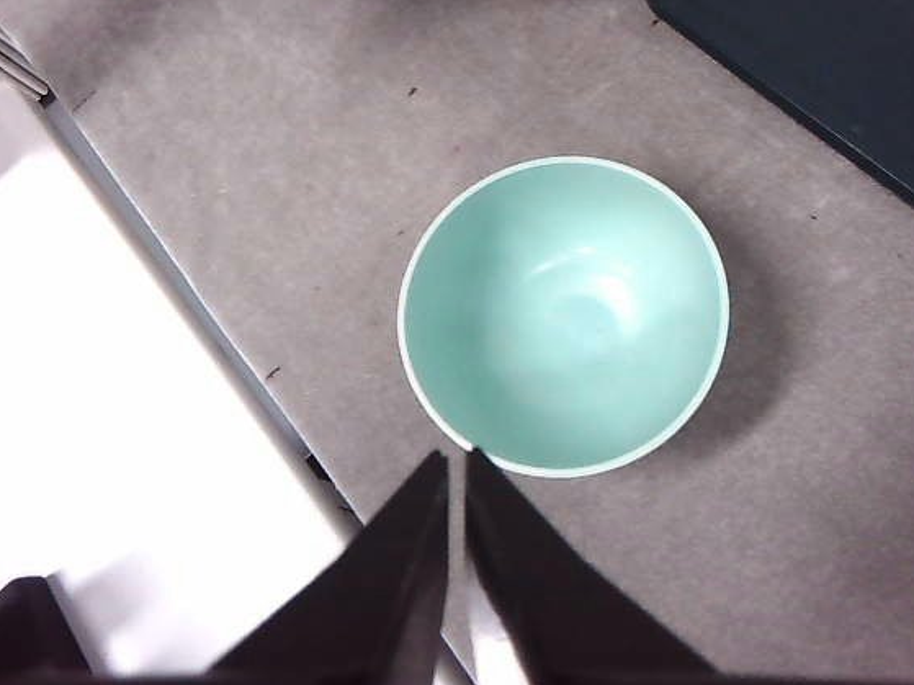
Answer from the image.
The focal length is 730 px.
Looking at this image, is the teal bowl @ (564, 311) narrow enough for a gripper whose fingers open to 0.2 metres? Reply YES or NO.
YES.
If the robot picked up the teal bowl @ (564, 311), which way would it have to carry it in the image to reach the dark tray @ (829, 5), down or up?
Up.
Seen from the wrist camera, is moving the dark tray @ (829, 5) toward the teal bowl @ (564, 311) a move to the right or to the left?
Left.
